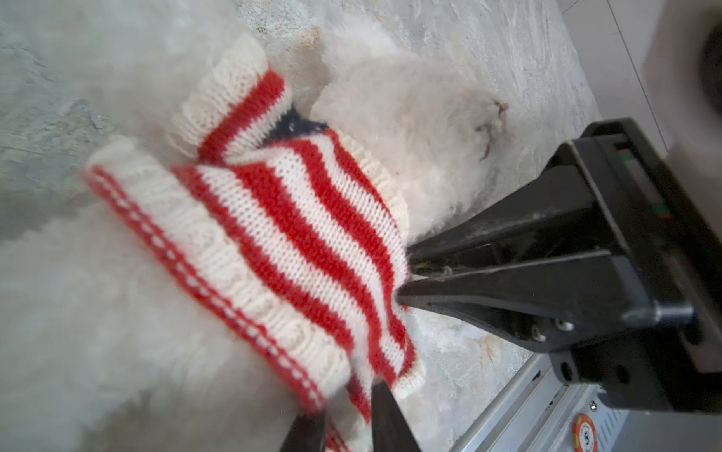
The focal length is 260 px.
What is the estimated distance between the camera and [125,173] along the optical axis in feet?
0.21

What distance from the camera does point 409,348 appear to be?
0.13 metres

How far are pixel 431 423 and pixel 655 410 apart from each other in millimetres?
122

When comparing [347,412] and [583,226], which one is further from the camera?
[583,226]

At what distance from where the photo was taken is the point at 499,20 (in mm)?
390

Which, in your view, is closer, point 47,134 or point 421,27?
point 47,134

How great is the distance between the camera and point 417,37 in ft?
0.94

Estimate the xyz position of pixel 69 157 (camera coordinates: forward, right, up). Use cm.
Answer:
(12.3, -14.3, 3.2)

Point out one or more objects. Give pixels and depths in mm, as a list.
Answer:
- striped sweater (296, 237): 81 mm

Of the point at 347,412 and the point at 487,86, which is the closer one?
the point at 347,412

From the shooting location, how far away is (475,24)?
13.99 inches

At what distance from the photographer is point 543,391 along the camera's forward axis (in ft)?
0.82

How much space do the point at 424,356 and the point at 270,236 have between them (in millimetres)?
168

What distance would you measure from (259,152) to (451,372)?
0.683 ft

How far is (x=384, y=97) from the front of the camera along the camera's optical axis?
12.4 centimetres

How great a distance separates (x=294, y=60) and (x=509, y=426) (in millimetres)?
329

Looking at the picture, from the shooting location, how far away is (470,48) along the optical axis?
335 millimetres

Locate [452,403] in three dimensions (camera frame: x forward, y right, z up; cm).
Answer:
(19.8, 7.1, -13.0)
